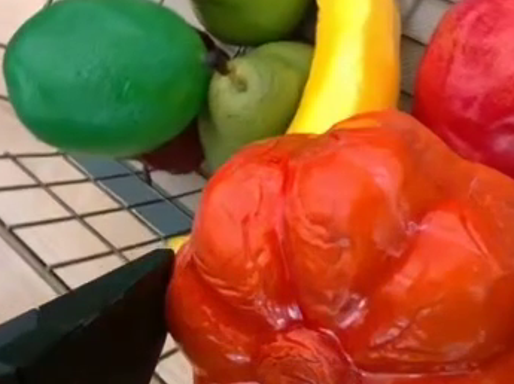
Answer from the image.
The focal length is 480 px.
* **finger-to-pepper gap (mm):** 30
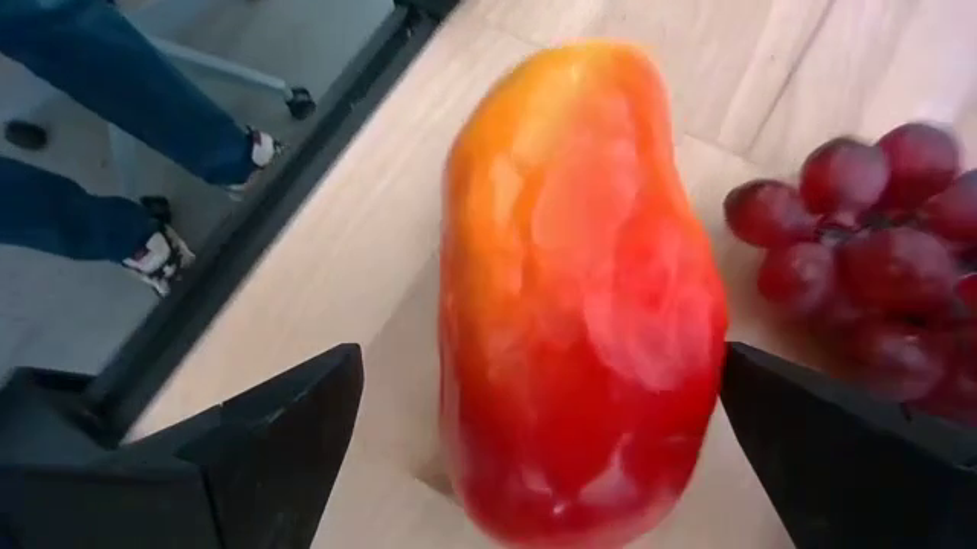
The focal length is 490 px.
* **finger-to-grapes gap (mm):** 75
